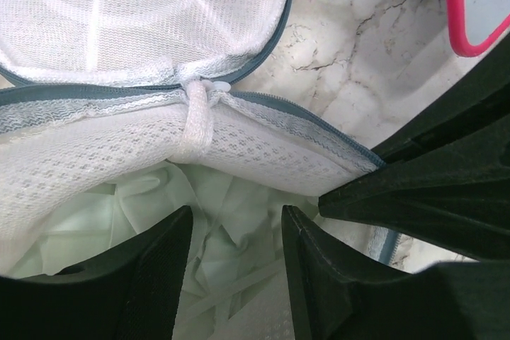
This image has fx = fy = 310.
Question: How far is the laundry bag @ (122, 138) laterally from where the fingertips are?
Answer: left: 33 millimetres

